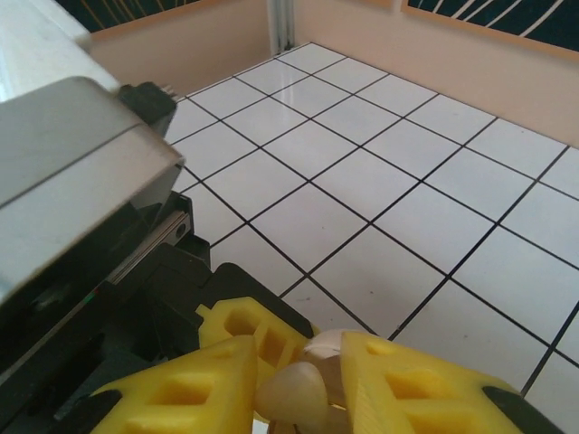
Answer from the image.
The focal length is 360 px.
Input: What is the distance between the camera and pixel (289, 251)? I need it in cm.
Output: Its depth is about 38.5cm.
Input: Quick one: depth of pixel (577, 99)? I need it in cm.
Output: About 44.9cm.
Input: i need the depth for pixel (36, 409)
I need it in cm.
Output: It's roughly 8.4cm from the lens.
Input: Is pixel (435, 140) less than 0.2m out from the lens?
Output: no
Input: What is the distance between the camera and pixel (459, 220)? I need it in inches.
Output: I'd estimate 15.9in.
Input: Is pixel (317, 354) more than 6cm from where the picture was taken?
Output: yes
